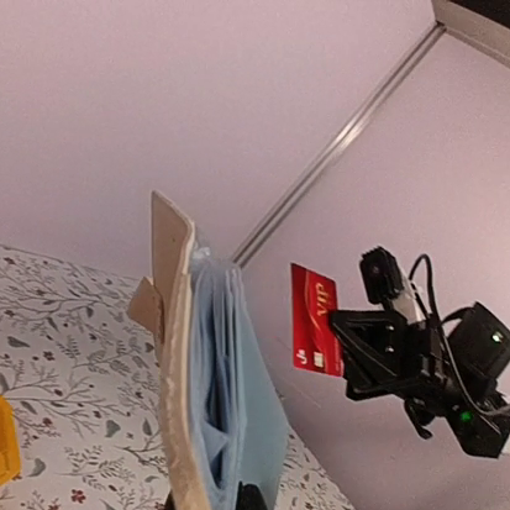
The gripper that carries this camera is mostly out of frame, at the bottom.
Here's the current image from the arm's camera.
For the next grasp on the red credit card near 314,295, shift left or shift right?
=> right
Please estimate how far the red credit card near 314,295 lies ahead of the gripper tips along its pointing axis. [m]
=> 0.234
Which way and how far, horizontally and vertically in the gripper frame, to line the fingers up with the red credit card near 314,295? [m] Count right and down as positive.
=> (0.079, 0.058)
